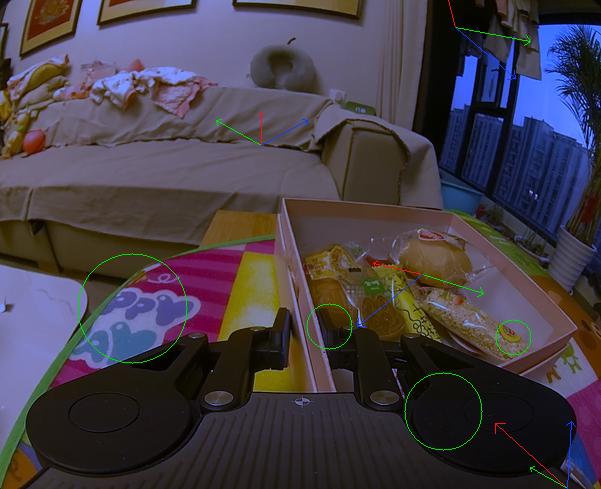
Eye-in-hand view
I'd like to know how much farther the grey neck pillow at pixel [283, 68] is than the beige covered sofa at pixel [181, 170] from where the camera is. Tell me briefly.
Looks like 0.453 m.
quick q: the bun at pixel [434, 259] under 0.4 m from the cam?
yes
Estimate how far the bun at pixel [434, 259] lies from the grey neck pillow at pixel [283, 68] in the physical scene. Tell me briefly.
Straight line: 1.400 m.
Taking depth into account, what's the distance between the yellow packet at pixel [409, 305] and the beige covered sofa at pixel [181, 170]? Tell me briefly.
It's about 0.800 m.
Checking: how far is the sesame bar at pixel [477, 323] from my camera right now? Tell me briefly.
Looks like 0.170 m.
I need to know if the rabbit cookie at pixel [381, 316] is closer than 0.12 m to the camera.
no
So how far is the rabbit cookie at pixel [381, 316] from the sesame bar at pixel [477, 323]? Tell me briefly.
Around 0.077 m, point to point.
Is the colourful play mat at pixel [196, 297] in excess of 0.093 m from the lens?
yes
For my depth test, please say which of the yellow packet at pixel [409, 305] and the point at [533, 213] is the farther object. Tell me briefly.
Probably the point at [533, 213].
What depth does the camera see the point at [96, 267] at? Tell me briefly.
Roughly 0.836 m from the viewpoint.
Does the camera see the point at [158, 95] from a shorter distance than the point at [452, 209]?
yes
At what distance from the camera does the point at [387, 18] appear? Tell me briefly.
Roughly 0.949 m from the viewpoint.
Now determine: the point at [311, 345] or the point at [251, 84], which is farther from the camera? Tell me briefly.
That would be the point at [251, 84].
